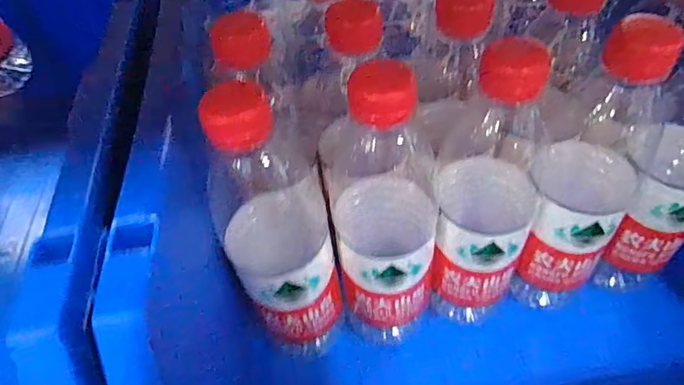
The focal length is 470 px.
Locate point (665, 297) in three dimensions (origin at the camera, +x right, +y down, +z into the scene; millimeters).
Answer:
(256, 83, 375)

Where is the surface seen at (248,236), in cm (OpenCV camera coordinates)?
(-5.9, 2.8, 29.9)

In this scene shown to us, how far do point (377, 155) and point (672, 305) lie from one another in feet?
0.98

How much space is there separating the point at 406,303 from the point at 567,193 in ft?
0.42

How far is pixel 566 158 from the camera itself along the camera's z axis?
0.31 metres

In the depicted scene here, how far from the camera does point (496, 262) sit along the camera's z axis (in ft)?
0.98

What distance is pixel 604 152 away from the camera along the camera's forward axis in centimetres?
30.5

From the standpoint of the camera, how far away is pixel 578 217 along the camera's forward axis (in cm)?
28.7

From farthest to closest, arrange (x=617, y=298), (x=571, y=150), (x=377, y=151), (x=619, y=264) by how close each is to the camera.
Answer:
(x=617, y=298) > (x=619, y=264) > (x=571, y=150) > (x=377, y=151)

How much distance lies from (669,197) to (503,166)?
0.341 feet

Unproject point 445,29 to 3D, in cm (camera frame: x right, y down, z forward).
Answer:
(6.1, -9.6, 27.9)

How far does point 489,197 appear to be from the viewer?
29.9 cm

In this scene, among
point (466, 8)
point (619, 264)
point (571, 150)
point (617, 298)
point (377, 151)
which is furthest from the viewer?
point (617, 298)

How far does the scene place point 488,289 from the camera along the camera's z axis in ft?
1.07

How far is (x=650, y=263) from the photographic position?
0.34 metres

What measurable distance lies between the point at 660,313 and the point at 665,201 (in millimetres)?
138

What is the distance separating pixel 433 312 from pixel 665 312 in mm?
190

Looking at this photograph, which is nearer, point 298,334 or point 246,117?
point 246,117

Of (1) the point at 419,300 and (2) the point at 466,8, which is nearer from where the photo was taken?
(2) the point at 466,8

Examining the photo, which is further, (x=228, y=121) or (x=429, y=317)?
(x=429, y=317)

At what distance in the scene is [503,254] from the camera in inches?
11.52

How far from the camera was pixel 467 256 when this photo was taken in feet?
0.97
